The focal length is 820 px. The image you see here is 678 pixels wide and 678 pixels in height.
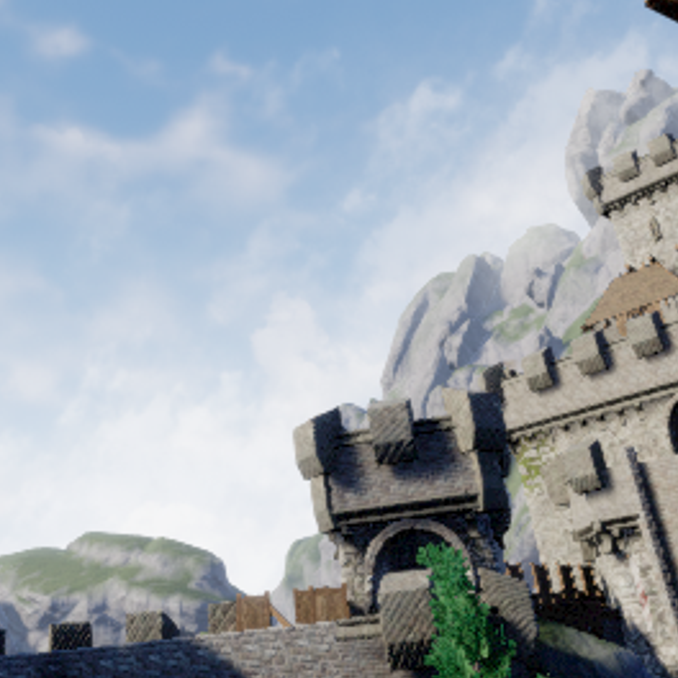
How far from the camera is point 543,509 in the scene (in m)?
45.6

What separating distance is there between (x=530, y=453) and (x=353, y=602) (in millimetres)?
21289

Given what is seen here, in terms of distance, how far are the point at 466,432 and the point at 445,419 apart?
937 mm

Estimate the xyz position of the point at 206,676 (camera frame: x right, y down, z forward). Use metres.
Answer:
(-3.74, 8.90, 23.34)

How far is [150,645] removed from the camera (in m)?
23.9

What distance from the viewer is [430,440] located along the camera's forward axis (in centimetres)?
2820

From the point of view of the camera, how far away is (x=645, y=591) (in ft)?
123

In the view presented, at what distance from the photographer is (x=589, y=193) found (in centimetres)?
5949

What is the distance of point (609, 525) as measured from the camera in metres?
38.5

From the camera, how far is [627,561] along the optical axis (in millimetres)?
38214

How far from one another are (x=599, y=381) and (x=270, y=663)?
26583 millimetres

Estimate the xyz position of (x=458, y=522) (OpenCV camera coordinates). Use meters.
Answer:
(3.59, 5.59, 27.73)

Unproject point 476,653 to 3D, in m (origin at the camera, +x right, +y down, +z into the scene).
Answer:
(2.65, 6.25, 18.23)

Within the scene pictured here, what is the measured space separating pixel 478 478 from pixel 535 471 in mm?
19788

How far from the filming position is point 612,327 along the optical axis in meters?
55.1

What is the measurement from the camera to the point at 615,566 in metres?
38.8
